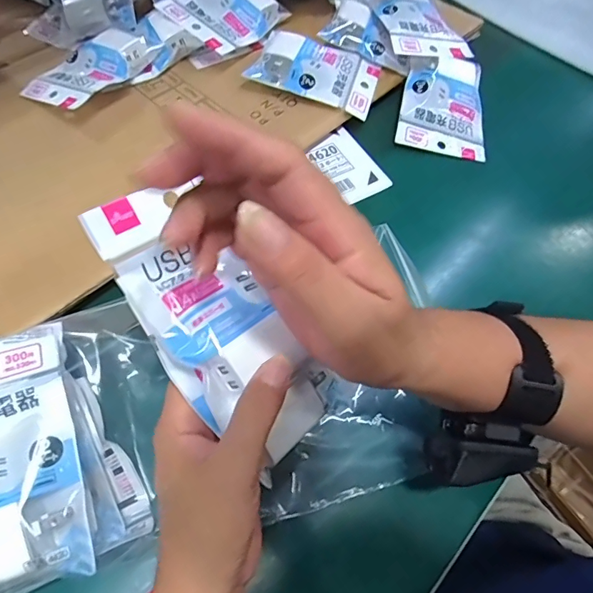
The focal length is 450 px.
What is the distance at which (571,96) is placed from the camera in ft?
1.86

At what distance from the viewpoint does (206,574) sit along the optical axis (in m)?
0.20

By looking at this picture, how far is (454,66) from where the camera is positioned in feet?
1.66

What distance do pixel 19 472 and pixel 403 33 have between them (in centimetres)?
52.9

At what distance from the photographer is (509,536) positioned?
0.40 metres

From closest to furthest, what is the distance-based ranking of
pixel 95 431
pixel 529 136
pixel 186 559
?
pixel 186 559 < pixel 95 431 < pixel 529 136

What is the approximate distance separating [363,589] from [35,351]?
25.9cm

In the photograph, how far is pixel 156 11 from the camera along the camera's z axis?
490 millimetres

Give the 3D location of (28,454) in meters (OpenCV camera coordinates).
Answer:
(-0.147, 0.086, 0.245)

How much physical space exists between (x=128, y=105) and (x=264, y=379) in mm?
381

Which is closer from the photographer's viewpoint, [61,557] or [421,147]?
[61,557]

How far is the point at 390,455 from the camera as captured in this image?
320 millimetres

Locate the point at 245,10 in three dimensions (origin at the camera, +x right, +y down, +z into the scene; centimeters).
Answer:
(-5.8, -32.7, 51.1)

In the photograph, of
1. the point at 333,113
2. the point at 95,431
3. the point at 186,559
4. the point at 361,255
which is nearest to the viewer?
the point at 361,255

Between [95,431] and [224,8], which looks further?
[224,8]

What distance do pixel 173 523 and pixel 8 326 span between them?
21.7cm

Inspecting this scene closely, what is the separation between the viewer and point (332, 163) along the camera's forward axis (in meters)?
0.46

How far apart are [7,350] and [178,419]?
0.12 meters

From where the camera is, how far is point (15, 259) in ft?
1.22

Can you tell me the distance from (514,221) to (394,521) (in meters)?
0.57

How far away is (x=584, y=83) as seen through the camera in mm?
553

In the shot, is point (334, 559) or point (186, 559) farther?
point (334, 559)

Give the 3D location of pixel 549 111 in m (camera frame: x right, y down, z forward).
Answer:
(0.339, -0.248, 0.599)
